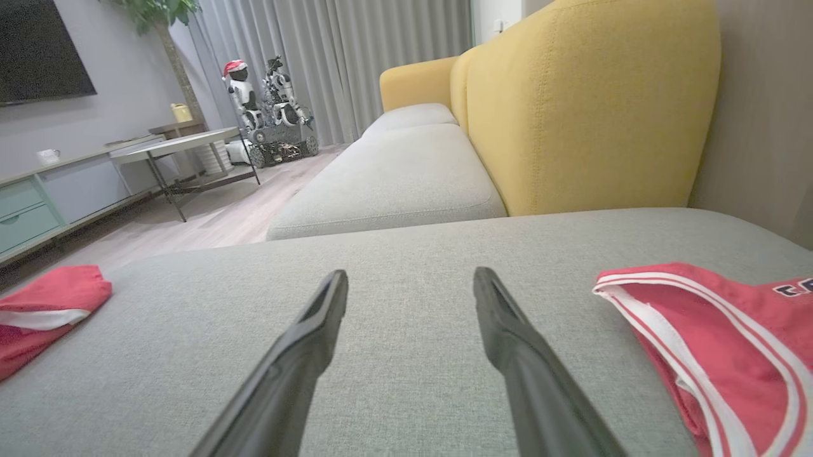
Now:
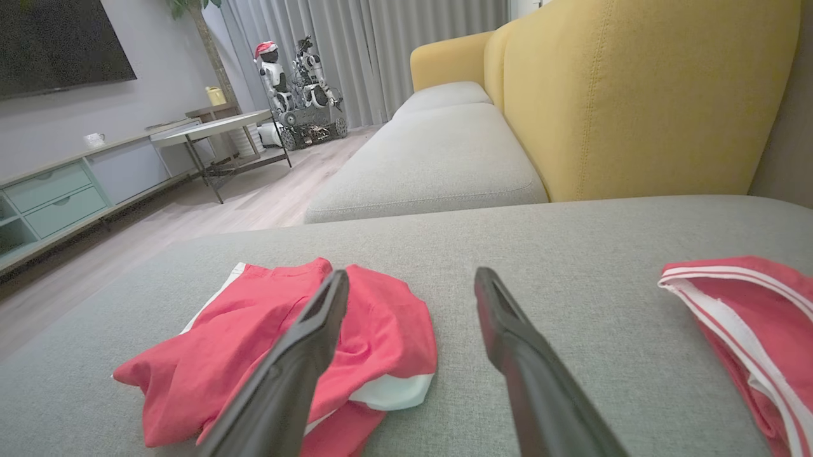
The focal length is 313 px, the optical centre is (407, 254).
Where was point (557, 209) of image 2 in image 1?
[510, 223]
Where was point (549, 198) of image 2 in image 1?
[507, 212]
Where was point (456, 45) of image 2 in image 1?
[424, 68]
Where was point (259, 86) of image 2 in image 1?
[227, 104]
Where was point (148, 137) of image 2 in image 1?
[108, 154]
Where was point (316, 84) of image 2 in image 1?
[286, 102]
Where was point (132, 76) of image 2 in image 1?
[92, 91]
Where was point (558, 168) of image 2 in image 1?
[514, 184]
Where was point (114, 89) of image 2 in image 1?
[71, 104]
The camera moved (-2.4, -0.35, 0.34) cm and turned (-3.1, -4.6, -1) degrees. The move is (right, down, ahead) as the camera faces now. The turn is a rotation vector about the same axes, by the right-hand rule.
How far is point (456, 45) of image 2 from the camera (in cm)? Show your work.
In image 1: (424, 68)
Lens distortion: small
With the camera's turn undone = (424, 68) rotated by (3.1, 4.6, 1) degrees = (454, 43)
Shift in x = 454 - 456 = -2 px, too small to triangulate
Depth ~ 248.4 cm
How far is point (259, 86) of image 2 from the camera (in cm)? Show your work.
In image 1: (227, 104)
Lens distortion: small
With the camera's turn undone = (227, 104) rotated by (3.1, 4.6, 1) degrees = (257, 87)
Shift in x = 257 - 259 = -2 px, too small to triangulate
Depth ~ 363.2 cm
